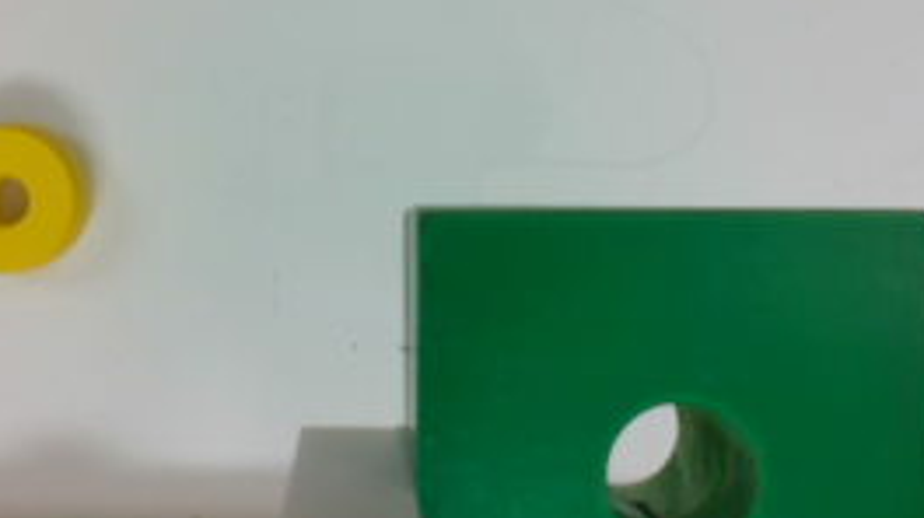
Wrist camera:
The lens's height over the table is 0.352 m.
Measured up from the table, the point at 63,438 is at 0.000 m.
